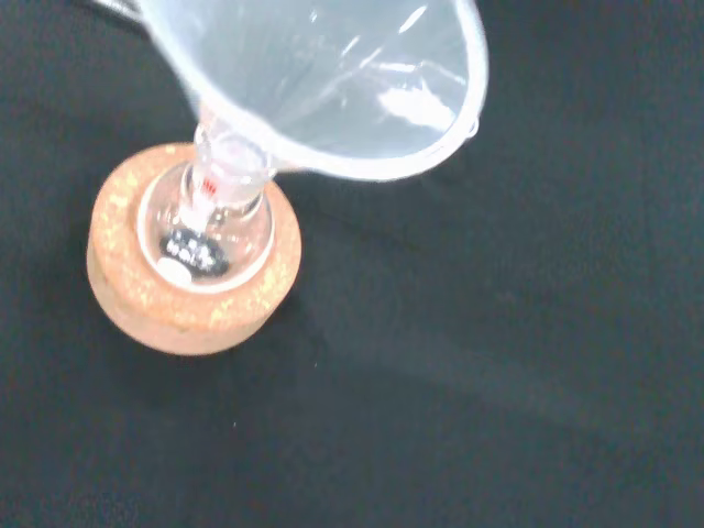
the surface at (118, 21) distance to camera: 313 millimetres
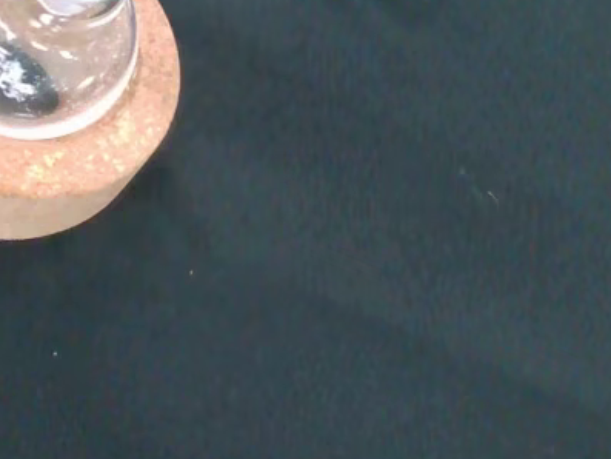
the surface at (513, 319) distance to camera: 304 millimetres
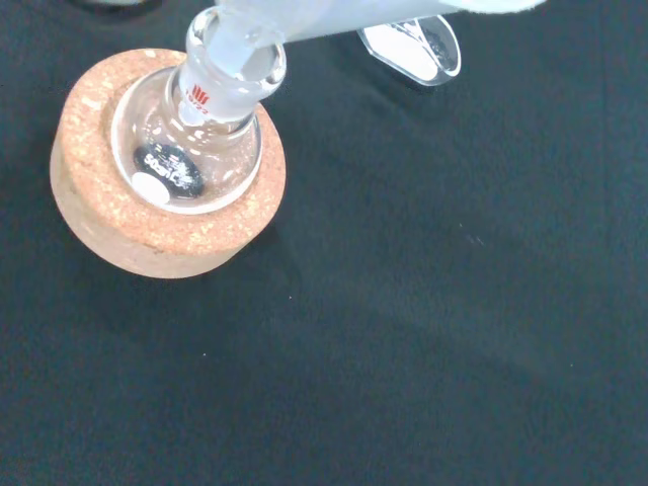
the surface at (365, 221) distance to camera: 284 millimetres
